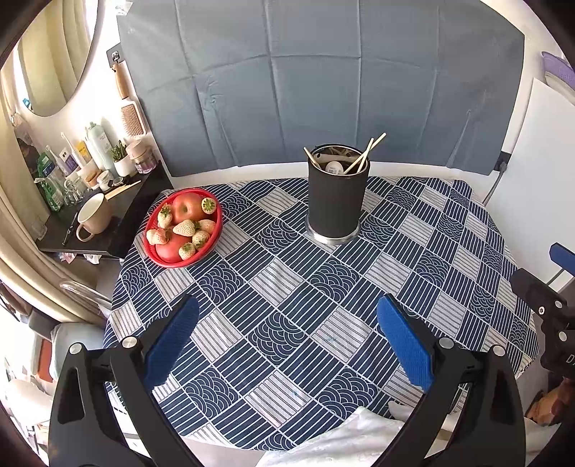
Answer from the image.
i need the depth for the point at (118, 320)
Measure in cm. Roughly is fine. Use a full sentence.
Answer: Seen from the camera, the point at (118, 320) lies at a depth of 34 cm.
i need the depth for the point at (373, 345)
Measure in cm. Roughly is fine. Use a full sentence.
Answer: Seen from the camera, the point at (373, 345) lies at a depth of 30 cm.
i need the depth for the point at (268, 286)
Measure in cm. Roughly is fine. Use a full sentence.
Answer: Seen from the camera, the point at (268, 286) lies at a depth of 39 cm.
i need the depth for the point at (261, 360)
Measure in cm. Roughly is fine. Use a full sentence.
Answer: Seen from the camera, the point at (261, 360) lies at a depth of 30 cm.
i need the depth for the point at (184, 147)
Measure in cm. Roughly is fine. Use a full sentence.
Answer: Seen from the camera, the point at (184, 147) lies at a depth of 57 cm.
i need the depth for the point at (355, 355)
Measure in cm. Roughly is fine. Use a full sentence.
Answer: Seen from the camera, the point at (355, 355) lies at a depth of 30 cm.
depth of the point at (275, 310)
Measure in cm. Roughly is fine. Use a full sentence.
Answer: From where the picture was taken, the point at (275, 310) is about 36 cm away.
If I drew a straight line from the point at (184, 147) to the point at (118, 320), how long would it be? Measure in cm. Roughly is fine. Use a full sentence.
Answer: The direct distance between the point at (184, 147) and the point at (118, 320) works out to 49 cm.
